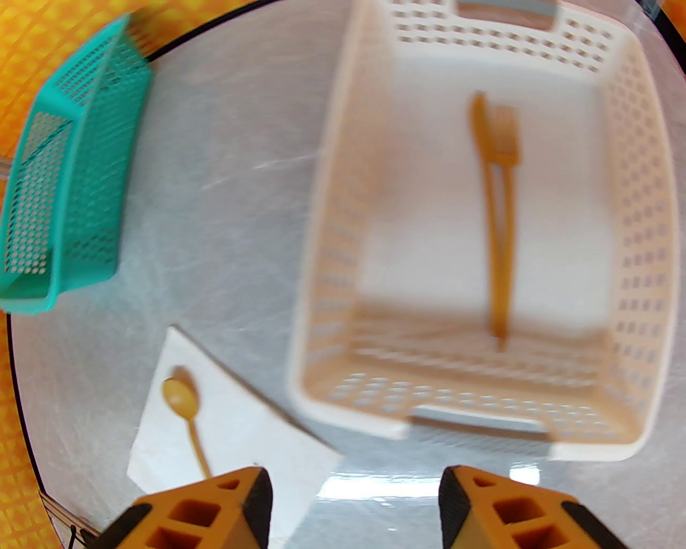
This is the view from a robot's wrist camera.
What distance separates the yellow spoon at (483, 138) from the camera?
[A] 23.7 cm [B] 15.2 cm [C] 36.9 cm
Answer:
A
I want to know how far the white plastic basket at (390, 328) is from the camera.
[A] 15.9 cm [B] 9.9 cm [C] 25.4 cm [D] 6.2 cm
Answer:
C
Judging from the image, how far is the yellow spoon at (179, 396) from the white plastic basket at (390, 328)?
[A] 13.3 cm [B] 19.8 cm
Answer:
B
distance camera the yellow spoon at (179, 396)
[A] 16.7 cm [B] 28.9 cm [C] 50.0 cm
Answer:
B
